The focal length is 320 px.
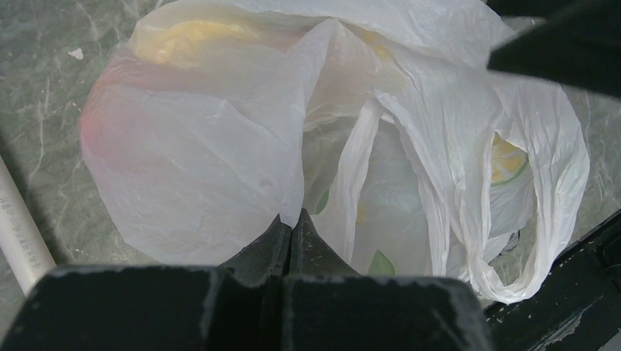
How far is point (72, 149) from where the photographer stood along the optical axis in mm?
285

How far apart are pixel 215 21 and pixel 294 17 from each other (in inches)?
2.43

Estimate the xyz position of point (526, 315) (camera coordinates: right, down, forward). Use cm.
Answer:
(26.1, 16.6, 37.5)

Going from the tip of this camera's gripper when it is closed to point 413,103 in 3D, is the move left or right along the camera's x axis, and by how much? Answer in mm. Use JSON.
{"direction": "right", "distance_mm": 91}

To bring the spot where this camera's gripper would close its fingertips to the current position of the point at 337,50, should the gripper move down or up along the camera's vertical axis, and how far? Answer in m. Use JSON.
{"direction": "up", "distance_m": 0.113}

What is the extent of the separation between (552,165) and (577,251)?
0.254 meters

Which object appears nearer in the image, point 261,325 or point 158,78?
point 261,325

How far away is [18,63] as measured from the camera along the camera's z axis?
0.281 m

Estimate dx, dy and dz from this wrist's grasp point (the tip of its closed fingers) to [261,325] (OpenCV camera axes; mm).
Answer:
(-2, 7, -96)

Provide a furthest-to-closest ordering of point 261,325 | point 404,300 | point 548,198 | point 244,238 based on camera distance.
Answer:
point 548,198 > point 244,238 > point 261,325 > point 404,300

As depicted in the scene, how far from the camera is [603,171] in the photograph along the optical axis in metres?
0.422

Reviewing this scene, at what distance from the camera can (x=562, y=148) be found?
0.766 ft

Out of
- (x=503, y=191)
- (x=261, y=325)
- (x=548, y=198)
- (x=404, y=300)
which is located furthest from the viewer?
(x=503, y=191)

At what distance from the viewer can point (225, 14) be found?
0.243 meters

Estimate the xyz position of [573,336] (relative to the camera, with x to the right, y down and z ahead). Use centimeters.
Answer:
(32.3, 19.5, 38.3)

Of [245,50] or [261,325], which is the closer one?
[261,325]

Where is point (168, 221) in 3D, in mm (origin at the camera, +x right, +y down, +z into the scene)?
(-100, 31, 224)

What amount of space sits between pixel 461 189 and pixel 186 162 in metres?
0.210

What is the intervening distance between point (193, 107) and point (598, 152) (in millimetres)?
515

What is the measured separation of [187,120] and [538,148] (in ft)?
0.846

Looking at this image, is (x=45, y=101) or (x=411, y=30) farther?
(x=45, y=101)

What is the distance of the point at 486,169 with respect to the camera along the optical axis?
0.248m

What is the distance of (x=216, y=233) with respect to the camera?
216mm

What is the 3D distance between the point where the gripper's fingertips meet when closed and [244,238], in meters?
0.073

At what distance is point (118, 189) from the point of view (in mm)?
227

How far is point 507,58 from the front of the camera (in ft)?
0.563

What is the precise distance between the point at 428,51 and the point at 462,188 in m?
0.110
